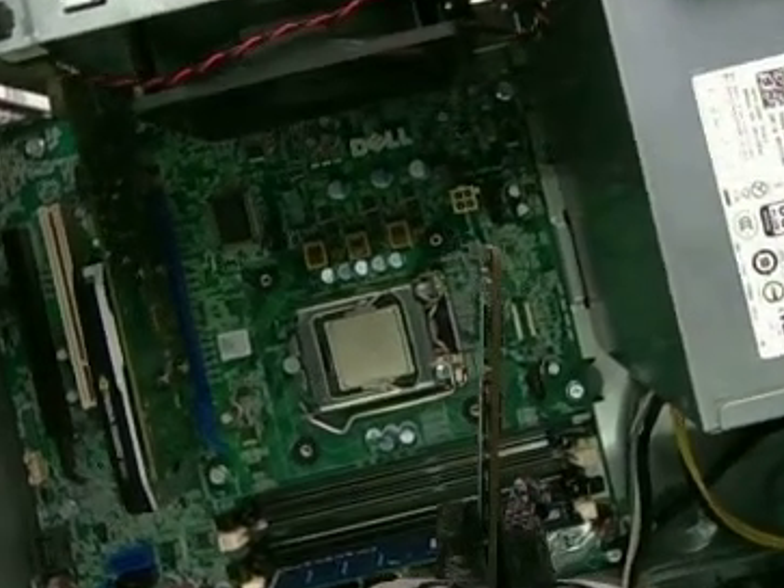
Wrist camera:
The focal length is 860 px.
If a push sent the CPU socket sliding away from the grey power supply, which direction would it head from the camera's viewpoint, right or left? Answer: left
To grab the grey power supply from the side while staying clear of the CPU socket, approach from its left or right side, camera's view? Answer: right
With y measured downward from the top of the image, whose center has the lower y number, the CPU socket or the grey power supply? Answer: the grey power supply
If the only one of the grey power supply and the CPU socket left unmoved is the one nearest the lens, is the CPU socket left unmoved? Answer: no
